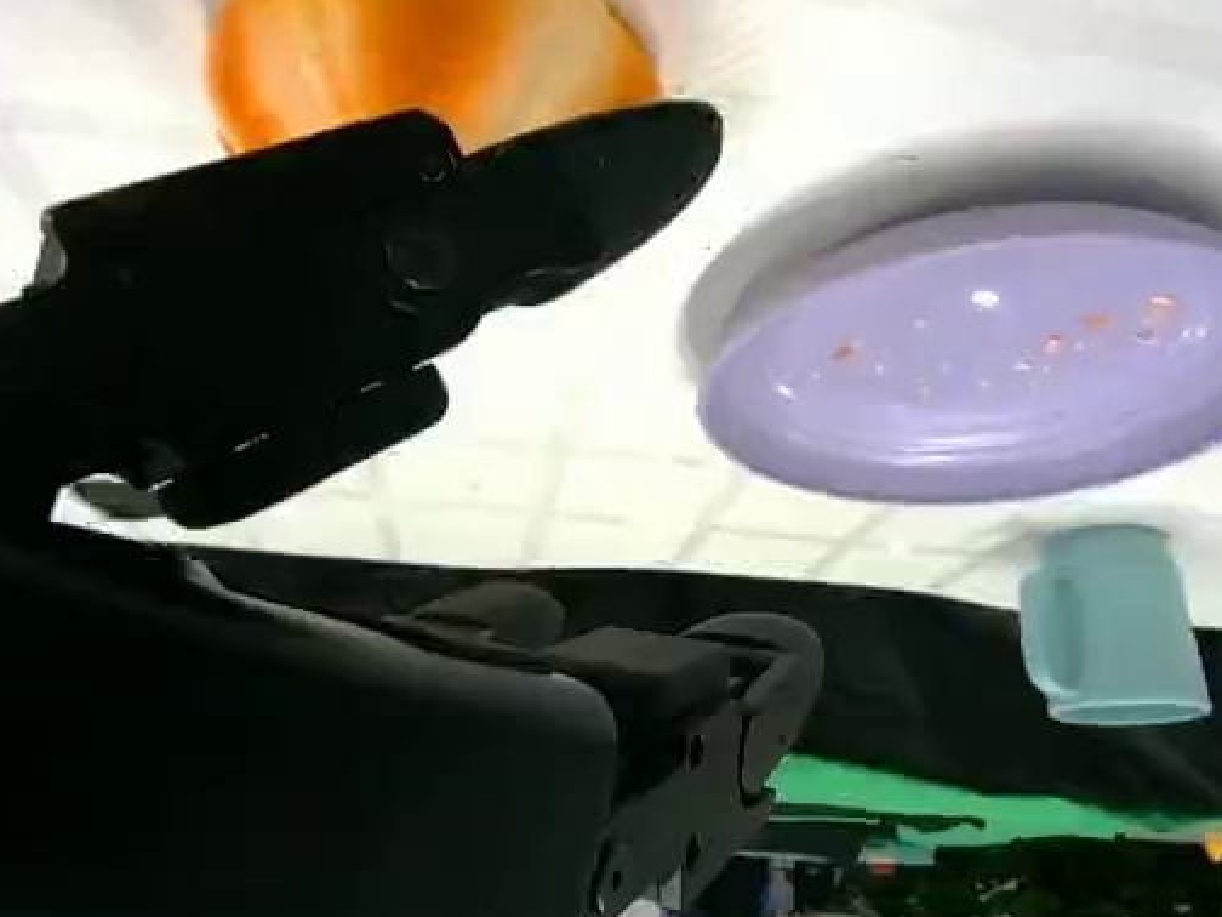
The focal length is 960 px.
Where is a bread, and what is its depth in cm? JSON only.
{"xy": [423, 23], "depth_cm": 19.2}
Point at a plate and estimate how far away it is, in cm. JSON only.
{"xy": [997, 352], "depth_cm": 32.8}
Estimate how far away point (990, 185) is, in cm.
25.4
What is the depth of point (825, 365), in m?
0.336
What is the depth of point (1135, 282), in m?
0.288
